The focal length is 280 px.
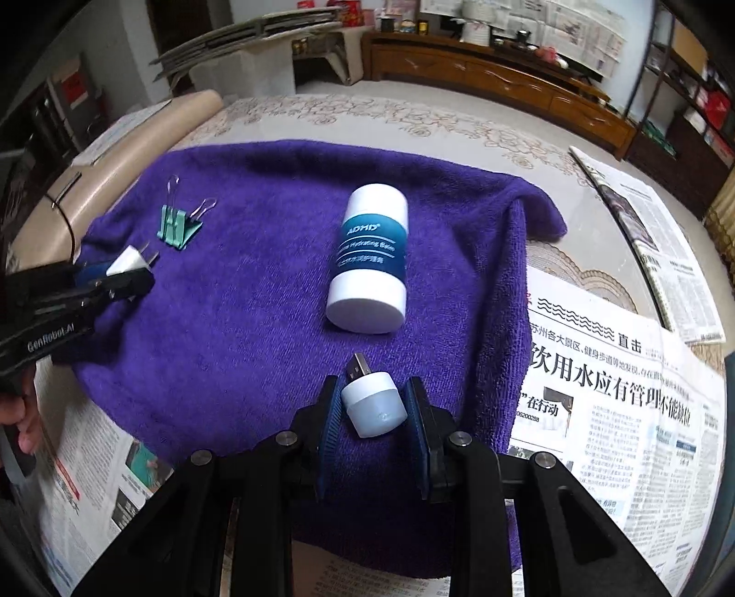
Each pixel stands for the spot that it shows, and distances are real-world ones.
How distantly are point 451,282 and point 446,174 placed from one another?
0.071m

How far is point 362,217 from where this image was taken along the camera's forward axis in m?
0.132

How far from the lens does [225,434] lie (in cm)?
11.6

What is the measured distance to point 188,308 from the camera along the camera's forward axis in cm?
15.0

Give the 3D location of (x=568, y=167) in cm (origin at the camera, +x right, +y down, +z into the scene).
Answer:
(22.6, -16.9, 23.6)

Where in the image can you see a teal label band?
(370, 265)

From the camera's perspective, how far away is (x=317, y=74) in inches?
57.68

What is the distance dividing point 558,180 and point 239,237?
0.296 metres

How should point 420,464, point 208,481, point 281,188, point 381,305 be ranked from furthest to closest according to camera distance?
1. point 281,188
2. point 381,305
3. point 420,464
4. point 208,481

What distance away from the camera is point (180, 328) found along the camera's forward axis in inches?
5.64

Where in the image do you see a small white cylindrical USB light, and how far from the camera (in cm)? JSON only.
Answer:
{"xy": [375, 403], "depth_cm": 10.5}

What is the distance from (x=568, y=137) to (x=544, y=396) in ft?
5.956

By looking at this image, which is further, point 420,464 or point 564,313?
point 564,313

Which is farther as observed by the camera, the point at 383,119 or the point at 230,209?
the point at 383,119

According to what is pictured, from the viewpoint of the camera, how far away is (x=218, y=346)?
0.138m

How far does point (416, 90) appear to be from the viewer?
132.3 centimetres

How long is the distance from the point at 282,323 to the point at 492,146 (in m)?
0.270

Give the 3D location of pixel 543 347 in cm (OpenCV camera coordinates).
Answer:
(9.7, 1.9, 14.0)

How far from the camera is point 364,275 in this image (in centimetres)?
11.5
